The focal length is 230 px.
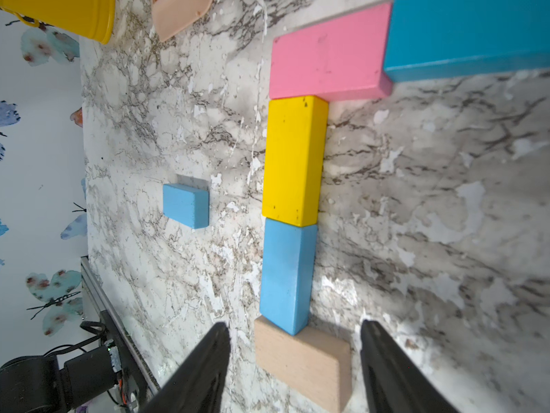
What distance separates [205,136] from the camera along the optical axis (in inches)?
7.80

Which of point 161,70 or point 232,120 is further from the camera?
point 161,70

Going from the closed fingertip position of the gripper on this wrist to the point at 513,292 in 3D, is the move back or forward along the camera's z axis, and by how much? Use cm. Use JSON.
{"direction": "back", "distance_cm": 2.0}

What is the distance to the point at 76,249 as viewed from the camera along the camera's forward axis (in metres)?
0.596

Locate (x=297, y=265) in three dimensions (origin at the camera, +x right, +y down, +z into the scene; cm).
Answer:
(1.2, 2.9, 12.2)

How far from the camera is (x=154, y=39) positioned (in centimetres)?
24.8

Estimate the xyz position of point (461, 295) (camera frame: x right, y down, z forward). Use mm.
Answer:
(73, 32, 86)

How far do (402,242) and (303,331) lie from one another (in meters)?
0.075

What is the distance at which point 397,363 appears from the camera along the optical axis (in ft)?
0.227

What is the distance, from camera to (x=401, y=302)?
10.1cm

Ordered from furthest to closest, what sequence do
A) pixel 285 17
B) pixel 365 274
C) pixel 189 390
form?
pixel 285 17 → pixel 365 274 → pixel 189 390

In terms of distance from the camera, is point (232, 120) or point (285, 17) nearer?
point (285, 17)

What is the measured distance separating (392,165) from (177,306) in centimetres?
25.3

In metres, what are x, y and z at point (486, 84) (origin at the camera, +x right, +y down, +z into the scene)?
(0.075, -0.040, 0.077)

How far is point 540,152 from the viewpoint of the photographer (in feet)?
0.226

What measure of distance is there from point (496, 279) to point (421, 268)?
0.024 m

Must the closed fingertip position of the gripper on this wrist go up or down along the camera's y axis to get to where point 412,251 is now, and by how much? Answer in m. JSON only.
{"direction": "up", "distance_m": 0.032}

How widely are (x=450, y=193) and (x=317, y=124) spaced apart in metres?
0.064

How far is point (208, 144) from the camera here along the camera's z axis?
0.643ft

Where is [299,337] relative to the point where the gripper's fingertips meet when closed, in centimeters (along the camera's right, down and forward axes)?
(0.7, 1.8, 3.3)

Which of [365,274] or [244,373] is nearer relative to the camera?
[365,274]

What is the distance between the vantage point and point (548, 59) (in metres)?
0.061

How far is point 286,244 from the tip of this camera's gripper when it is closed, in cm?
4.4

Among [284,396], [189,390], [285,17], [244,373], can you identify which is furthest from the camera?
[244,373]

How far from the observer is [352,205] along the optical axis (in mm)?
114

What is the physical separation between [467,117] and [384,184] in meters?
0.037

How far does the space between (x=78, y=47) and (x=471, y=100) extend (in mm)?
710
